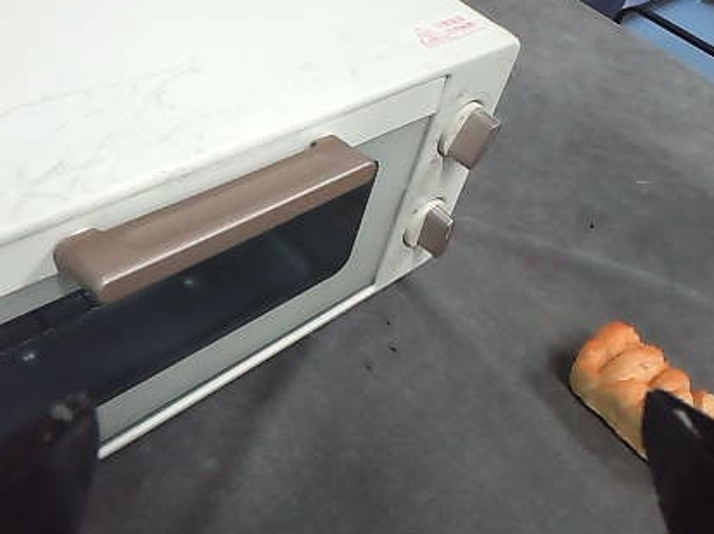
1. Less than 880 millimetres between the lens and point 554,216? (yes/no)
Yes.
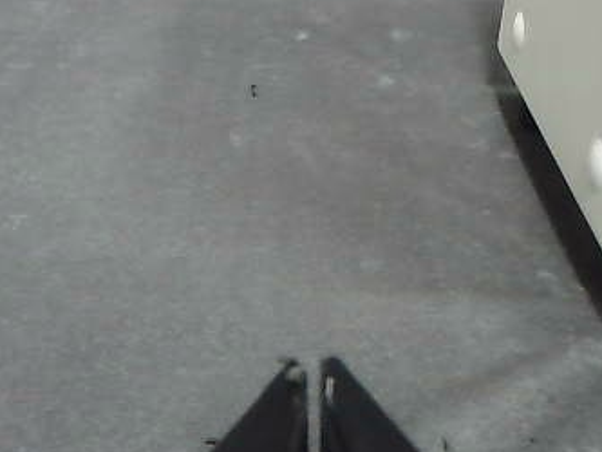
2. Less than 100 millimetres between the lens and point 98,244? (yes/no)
No.
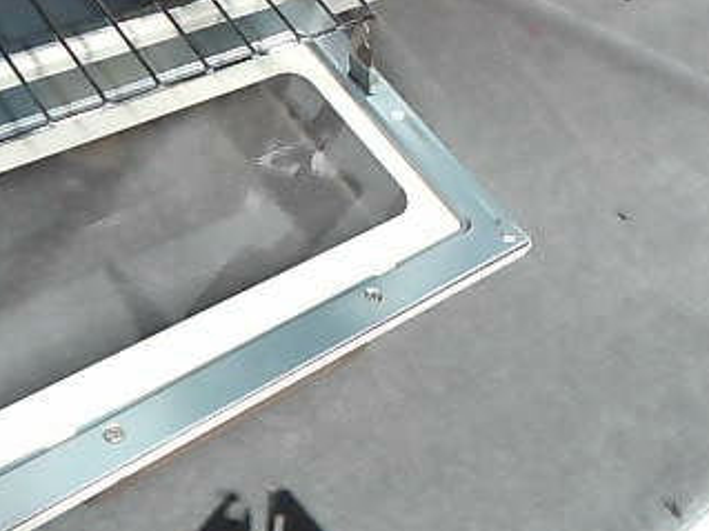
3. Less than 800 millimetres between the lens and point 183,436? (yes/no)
Yes.
